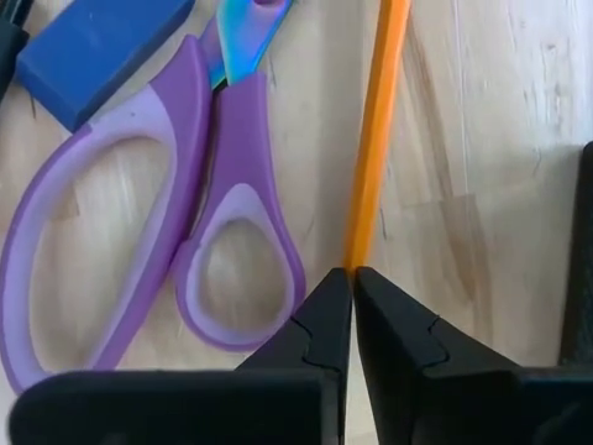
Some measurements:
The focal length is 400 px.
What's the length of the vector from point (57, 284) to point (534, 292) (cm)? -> 13.8
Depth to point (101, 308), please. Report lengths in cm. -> 11.4
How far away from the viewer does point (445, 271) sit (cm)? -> 11.6
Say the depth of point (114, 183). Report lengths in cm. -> 11.1
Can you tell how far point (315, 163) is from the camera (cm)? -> 11.3
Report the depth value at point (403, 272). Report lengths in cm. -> 11.5
